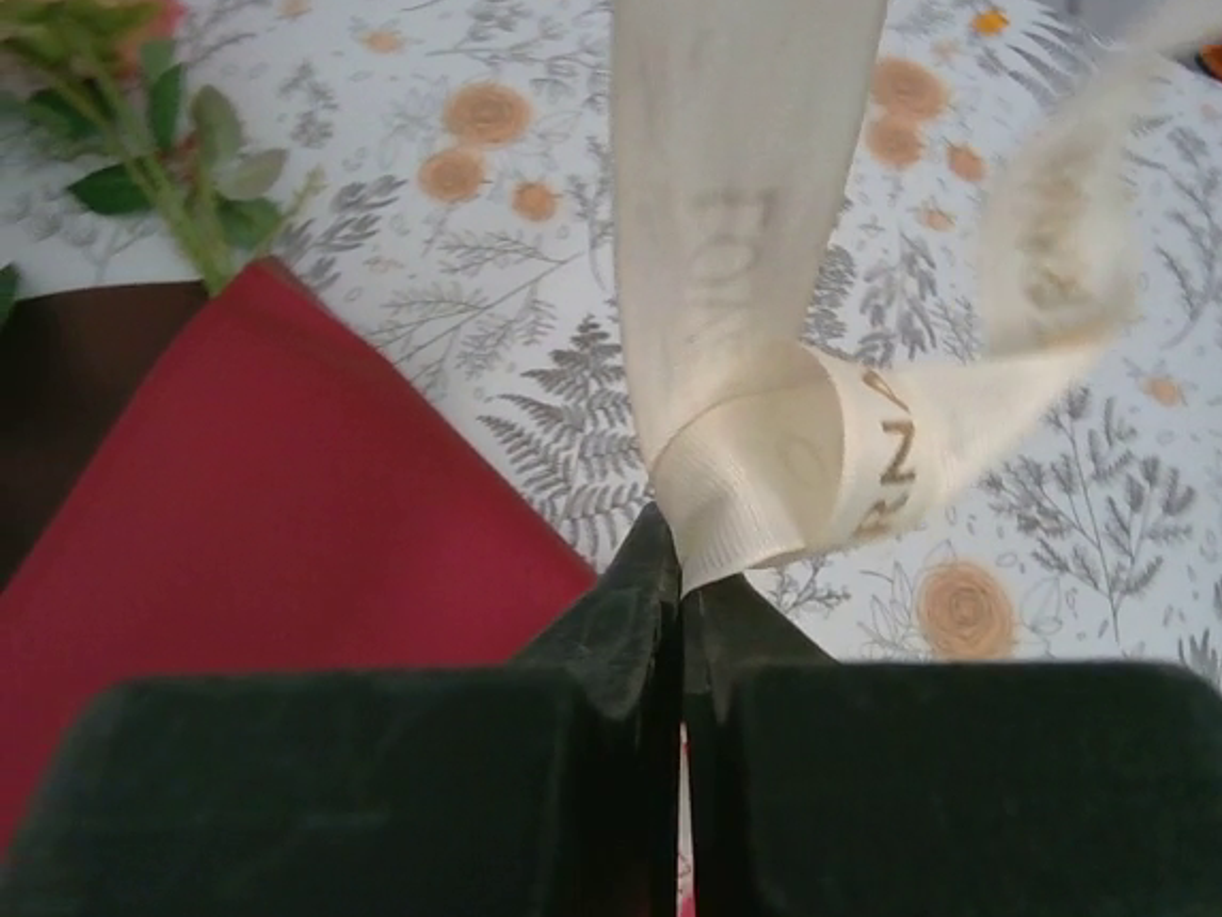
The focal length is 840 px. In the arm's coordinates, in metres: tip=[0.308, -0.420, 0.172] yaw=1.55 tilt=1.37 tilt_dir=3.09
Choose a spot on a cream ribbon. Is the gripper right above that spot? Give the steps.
Cream ribbon: pixel (783, 451)
Where the gripper would land: (681, 526)
Error right in the image ~ 0.009 m
Error up in the image ~ -0.002 m
Image right, in the arm's axes = (cos(yaw), sin(yaw)) = (cos(1.55), sin(1.55)) = (0.021, 1.000)
Image up, in the arm's axes = (-sin(yaw), cos(yaw)) = (-1.000, 0.021)
Move = error right * image right + error up * image up = 0.009 * (0.021, 1.000) + (-0.002) * (-1.000, 0.021) = (0.002, 0.009) m
New position = tip + move = (0.308, -0.420) + (0.002, 0.009) = (0.310, -0.411) m
Length of the move = sqrt(0.002**2 + 0.009**2) = 0.009 m
Lined up (within 0.02 m)? 0.009 < 0.02, so yes
